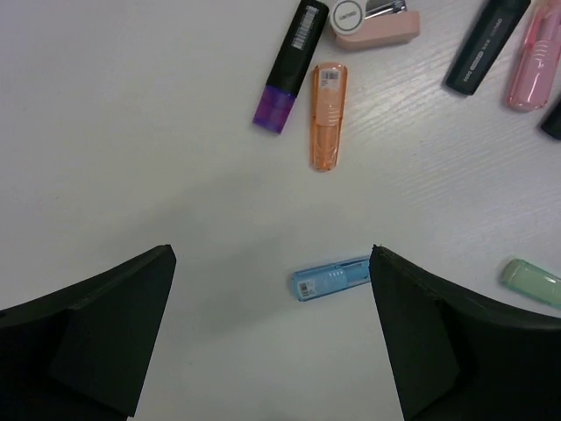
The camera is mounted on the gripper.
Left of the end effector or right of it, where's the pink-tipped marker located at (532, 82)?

Right, judging by the image.

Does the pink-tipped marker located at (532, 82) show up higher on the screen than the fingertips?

Yes.

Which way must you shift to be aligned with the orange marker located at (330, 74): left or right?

Right, that's it.

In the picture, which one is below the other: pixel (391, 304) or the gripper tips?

In the picture, pixel (391, 304) is below the gripper tips.

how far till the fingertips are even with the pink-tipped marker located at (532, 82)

6.2 inches more.

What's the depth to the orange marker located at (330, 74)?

That's 10.6 inches.

